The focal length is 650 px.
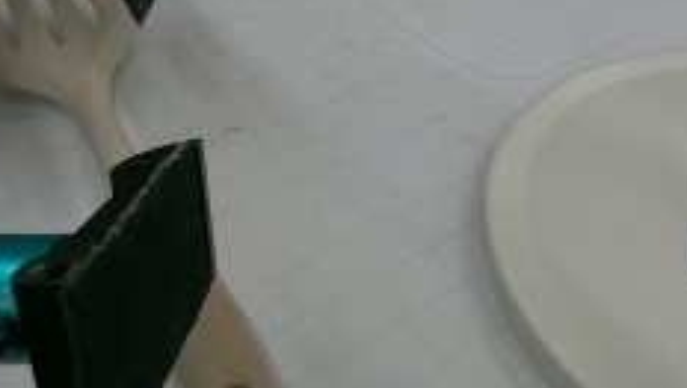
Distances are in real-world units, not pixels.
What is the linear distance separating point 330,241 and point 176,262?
144 millimetres

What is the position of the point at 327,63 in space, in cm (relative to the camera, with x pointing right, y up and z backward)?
(-0.8, 6.5, -31.8)

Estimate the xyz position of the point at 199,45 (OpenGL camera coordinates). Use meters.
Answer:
(-0.076, 0.079, -0.343)

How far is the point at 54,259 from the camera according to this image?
69 millimetres

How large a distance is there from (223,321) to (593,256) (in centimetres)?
11.4

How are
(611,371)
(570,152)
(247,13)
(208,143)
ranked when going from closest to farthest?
1. (611,371)
2. (570,152)
3. (208,143)
4. (247,13)

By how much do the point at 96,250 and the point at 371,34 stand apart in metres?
0.283

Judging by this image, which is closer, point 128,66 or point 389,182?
point 389,182

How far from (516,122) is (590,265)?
0.243 feet

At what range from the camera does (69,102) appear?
0.300m

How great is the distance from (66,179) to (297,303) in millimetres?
123

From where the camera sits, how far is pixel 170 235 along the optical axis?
0.087 m

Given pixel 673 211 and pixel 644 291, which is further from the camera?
pixel 673 211

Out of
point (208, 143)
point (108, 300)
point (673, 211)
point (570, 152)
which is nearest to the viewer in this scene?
point (108, 300)

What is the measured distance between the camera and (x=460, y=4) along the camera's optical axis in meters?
0.349

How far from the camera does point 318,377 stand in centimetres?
19.2

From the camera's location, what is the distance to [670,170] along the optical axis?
0.222 metres

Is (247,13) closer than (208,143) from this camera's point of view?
No

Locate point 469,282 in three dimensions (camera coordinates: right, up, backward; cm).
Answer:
(4.1, -2.9, -21.1)

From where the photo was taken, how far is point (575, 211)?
0.213m

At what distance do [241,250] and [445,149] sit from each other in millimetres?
91

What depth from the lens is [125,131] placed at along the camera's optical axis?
293 mm

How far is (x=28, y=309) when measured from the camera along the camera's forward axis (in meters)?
0.064
